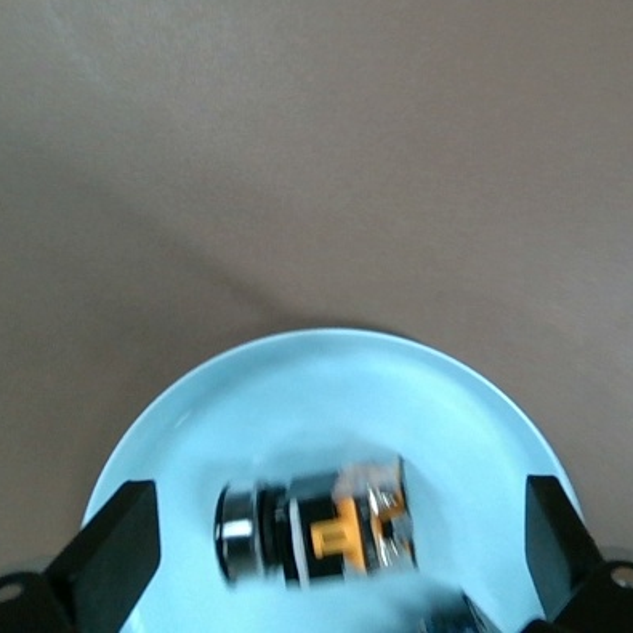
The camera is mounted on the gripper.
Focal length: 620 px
The correct sideways move for the gripper to line up with the switch @ (x=322, y=532) is to the left.
Vertical direction of the plate @ (x=346, y=391) from the switch @ (x=322, y=532) in the frame: up
